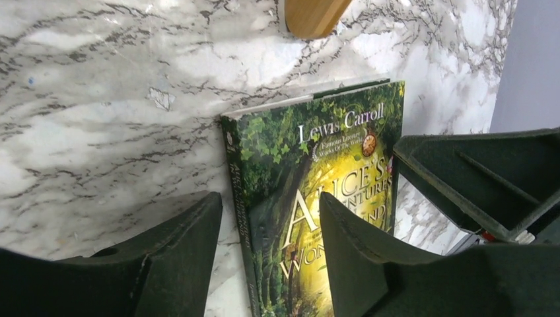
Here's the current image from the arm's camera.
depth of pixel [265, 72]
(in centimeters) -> 15.4 cm
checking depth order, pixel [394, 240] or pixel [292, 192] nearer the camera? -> Pixel [394, 240]
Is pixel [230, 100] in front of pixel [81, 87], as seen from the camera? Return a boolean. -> False
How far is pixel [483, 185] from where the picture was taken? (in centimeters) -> 17.0 cm
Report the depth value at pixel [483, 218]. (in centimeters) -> 16.1 cm
